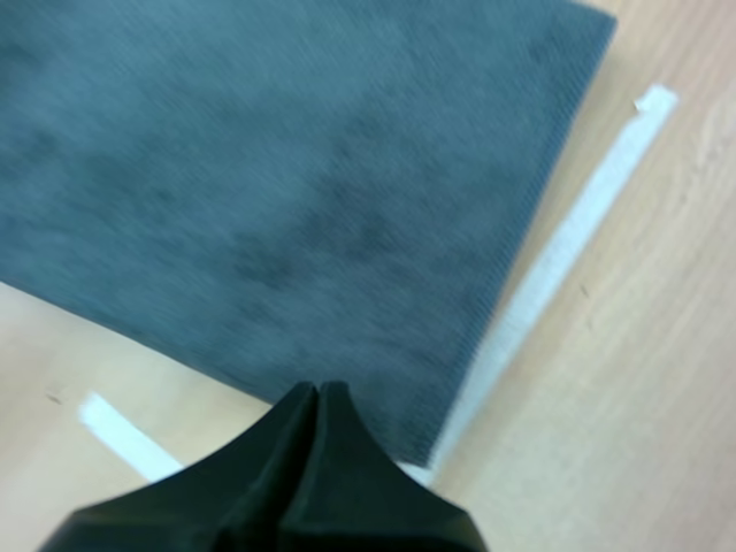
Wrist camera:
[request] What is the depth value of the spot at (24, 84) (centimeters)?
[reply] 18.7 centimeters
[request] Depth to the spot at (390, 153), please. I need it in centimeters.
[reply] 17.8 centimeters
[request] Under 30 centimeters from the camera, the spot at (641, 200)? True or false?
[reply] true
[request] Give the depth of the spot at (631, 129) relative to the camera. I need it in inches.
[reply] 7.2 inches
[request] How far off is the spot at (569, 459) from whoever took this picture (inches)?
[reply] 6.5 inches
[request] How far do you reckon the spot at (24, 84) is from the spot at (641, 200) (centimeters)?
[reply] 26.2 centimeters
